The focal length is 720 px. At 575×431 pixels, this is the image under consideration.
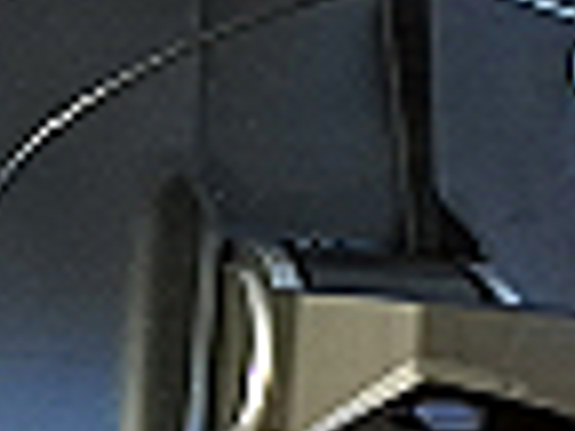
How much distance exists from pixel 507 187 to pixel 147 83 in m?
0.299

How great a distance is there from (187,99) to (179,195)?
0.071 meters

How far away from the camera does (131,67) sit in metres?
0.443

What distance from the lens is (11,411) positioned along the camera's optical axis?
376 millimetres

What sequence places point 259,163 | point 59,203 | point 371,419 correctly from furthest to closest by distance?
point 259,163 > point 59,203 > point 371,419

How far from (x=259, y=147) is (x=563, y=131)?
0.278m

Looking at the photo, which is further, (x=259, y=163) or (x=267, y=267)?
(x=259, y=163)

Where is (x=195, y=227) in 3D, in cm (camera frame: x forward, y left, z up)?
(40.8, 5.3, -0.7)

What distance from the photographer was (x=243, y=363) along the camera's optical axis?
0.366 metres

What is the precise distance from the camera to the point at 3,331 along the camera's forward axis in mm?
382

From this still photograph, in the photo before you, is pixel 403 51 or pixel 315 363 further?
pixel 403 51

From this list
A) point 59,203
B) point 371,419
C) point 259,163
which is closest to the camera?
point 371,419

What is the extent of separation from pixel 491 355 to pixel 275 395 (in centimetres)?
12.7

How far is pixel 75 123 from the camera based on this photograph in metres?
0.424

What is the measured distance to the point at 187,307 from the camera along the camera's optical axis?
39.9 cm

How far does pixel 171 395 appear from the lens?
1.296 feet

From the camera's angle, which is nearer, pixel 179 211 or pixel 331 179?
pixel 179 211

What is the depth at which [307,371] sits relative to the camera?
33.3 centimetres

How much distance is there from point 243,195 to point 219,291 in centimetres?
11.3

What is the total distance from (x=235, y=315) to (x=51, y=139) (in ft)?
0.499

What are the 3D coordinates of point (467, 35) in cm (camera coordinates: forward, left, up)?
(59.1, -14.4, 14.5)

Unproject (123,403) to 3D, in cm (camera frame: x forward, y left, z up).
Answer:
(40.2, 9.4, -10.8)

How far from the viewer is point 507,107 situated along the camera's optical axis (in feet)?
1.962
